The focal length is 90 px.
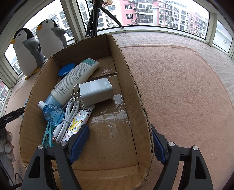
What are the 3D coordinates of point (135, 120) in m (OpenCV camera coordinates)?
(0.018, 0.020, 0.089)

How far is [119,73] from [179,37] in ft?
1.517

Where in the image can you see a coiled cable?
(65, 121)

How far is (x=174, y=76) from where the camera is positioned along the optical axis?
0.157m

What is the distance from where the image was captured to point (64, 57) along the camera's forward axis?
0.185 metres

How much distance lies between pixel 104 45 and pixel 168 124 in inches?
8.36

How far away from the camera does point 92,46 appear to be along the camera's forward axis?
0.605 ft

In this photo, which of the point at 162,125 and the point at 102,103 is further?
the point at 102,103

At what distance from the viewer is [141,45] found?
0.765 feet

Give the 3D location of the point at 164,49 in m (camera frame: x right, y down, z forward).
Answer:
(0.145, -0.160, 0.217)

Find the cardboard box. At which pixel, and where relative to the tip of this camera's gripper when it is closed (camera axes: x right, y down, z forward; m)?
[131,93], offset (0.013, -0.044, -0.040)

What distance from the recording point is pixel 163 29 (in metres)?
0.314

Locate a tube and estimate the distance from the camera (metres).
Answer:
[76,79], 0.145 metres

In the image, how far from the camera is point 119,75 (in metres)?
0.147

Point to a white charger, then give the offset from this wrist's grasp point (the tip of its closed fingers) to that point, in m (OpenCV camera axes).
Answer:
(96, 90), offset (-0.029, -0.050, -0.012)

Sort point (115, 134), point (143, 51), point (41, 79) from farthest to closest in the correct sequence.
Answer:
point (143, 51), point (41, 79), point (115, 134)

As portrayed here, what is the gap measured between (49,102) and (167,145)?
0.587 feet

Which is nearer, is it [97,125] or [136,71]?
[97,125]

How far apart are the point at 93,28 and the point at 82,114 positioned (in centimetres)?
30.2

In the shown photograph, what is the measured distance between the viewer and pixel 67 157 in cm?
5.6

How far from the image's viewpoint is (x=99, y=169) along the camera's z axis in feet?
0.295
